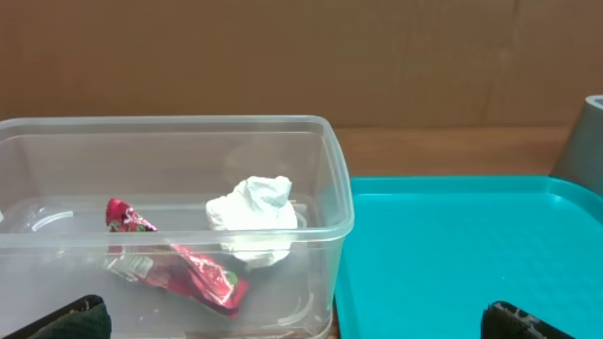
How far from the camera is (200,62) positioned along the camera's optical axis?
580mm

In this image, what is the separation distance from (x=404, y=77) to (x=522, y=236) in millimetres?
303

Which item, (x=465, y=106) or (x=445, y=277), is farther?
(x=465, y=106)

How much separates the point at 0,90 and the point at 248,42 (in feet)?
1.330

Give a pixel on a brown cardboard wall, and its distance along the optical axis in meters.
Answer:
[296,35], 0.561 meters

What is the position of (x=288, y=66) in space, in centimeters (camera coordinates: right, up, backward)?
(-2.0, 15.3, -58.4)

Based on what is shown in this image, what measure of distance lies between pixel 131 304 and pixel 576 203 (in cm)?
46.0

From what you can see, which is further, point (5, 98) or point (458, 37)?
point (5, 98)

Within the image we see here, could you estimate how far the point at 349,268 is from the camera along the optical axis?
34.0 cm

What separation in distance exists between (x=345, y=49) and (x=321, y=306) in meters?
0.408

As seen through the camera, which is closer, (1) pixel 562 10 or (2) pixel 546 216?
(2) pixel 546 216

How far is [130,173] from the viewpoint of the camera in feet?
1.301

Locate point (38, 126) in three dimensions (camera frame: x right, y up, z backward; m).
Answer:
(-0.250, 0.041, -0.367)

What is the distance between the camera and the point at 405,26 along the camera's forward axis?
558mm

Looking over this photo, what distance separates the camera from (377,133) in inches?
24.16

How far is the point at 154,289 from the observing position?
0.823 ft

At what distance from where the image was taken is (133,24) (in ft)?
1.815

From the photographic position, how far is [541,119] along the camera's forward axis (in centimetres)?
63.9
